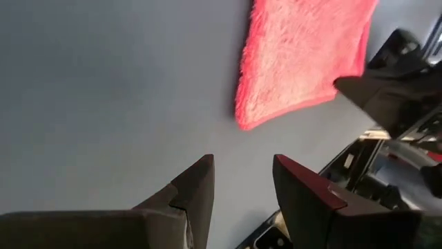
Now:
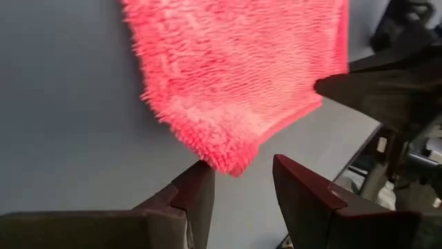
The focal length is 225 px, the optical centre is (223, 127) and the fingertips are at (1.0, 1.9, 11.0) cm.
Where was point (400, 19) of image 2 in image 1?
[395, 51]
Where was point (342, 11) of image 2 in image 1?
[366, 26]
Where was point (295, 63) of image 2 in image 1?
[325, 61]
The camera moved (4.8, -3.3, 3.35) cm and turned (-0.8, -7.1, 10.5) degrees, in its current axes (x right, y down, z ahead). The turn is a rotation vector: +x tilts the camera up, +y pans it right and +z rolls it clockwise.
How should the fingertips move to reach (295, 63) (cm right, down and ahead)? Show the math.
In image 1: (325, 61)
Lens distortion: small
Without the rotation = (325, 61) rotated by (0.8, 7.1, -10.5) degrees = (346, 32)
Shift in x = 346 - 295 = 51 px
Pixels from centre = 346 - 223 = 123 px
Depth = (focal length · move right - pixels from centre · move ahead) / shift = (225 · 4.8 - 123 · 3.35) / 51 = (1080 - 412.05) / 51 = 667.95 / 51 = 13.1 cm
Right of the camera = (x - centre x) · depth / focal length = (295 - 223) · 13.1 / 225 = 4.2 cm
Down from the camera = (y - centre y) · depth / focal length = (63 - 127) · 13.1 / 225 = -3.7 cm
From the fingertips = (right, down, depth) - fingertips = (4.2, -3.7, 13.1) - (1.0, 1.9, 11.0) = (3.2, -5.6, 2.1) cm
Between the fingers? no
